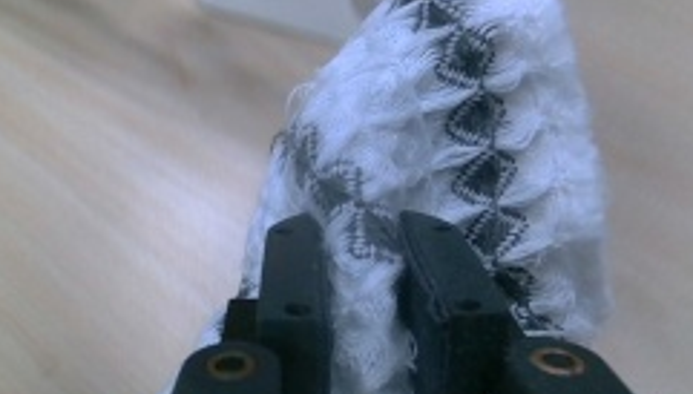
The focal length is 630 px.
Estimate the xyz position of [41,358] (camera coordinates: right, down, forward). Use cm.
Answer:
(-7.8, 4.1, 15.3)

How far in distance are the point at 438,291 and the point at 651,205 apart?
11.4 cm

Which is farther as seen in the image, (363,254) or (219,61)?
(219,61)

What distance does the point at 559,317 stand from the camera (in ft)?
0.347

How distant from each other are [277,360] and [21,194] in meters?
0.145

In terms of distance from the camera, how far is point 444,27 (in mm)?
100

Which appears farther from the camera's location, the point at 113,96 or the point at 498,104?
the point at 113,96

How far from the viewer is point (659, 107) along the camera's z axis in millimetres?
186

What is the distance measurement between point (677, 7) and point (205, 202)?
15.9 centimetres

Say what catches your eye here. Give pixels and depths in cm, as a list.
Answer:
- white patterned sock (473,130): 10.0 cm

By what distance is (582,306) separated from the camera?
0.364 feet

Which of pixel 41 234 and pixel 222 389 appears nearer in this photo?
pixel 222 389

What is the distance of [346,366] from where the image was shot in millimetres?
84

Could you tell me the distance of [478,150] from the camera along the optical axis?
101mm

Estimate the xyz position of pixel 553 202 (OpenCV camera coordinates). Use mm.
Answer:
(32, 1, 100)

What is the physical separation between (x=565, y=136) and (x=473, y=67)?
1.8 cm

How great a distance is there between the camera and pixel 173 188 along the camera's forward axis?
17.8cm

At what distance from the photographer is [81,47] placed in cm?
21.1
